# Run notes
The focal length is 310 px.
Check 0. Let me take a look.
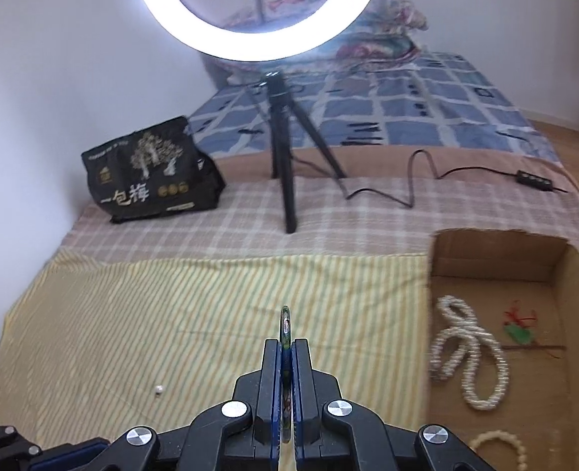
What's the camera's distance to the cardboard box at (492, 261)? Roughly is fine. 0.26 meters.
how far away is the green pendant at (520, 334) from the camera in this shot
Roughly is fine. 0.22 meters.
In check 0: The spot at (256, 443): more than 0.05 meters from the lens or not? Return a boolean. True
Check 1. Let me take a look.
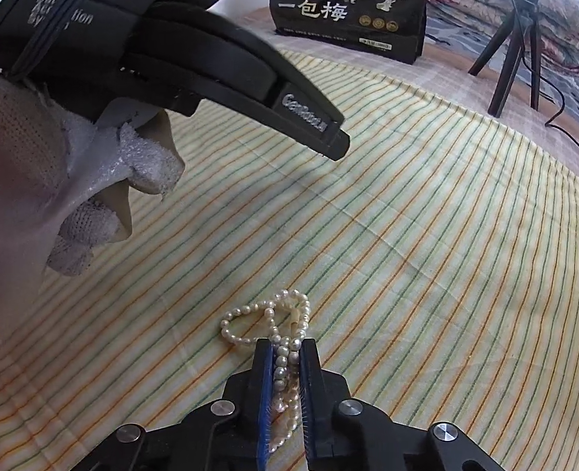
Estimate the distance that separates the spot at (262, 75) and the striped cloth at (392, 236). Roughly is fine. 0.12 meters.
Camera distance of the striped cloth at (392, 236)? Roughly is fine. 0.17 meters.
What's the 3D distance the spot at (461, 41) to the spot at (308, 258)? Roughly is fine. 0.75 meters.
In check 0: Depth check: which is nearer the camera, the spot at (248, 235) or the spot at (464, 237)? The spot at (464, 237).
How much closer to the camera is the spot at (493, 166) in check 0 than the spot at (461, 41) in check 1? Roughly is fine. 0.13 meters.
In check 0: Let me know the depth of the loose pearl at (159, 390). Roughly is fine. 0.27 meters.
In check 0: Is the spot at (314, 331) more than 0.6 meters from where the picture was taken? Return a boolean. False
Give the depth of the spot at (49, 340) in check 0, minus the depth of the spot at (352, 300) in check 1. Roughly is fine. 0.19 meters.
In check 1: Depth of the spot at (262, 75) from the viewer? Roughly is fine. 0.07 meters.
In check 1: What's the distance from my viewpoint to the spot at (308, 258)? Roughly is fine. 0.16 meters.
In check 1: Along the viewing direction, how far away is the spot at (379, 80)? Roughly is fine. 0.30 meters.
